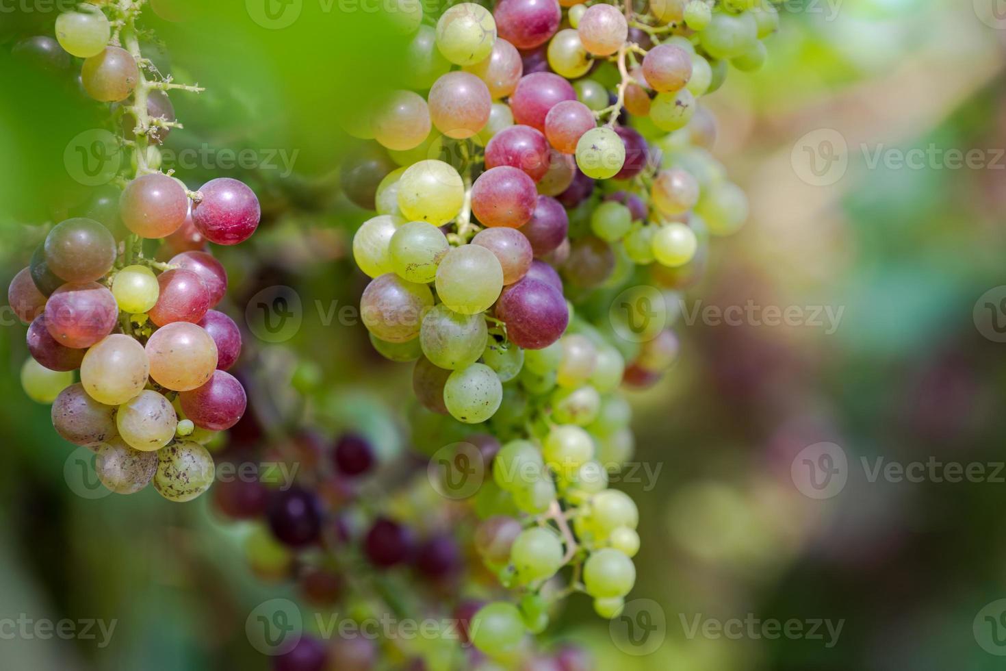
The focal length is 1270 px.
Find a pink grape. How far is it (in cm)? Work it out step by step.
Location: (533, 314)
Opposite edges: (511, 287), (556, 340)
Size in pixels = √((556 − 511)² + (340 − 287)²) = 70 px
True size ≈ 1.6 cm
Distance from the camera = focal length × true size ÷ size in pixels = 1270 × 1.6 ÷ 70 = 29.0 cm
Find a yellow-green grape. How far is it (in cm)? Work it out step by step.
Location: (469, 279)
Opposite edges: (458, 311), (481, 246)
Size in pixels = √((481 − 458)² + (311 − 246)²) = 69 px
True size ≈ 1.6 cm
Distance from the camera = focal length × true size ÷ size in pixels = 1270 × 1.6 ÷ 69 = 29.4 cm
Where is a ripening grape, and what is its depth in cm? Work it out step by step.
Location: (181, 356)
Opposite edges: (148, 340), (212, 371)
Size in pixels = √((212 − 148)² + (371 − 340)²) = 71 px
True size ≈ 1.6 cm
Distance from the camera = focal length × true size ÷ size in pixels = 1270 × 1.6 ÷ 71 = 28.6 cm
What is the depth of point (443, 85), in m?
0.308
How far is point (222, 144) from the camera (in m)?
0.352
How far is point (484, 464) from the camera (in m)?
0.366
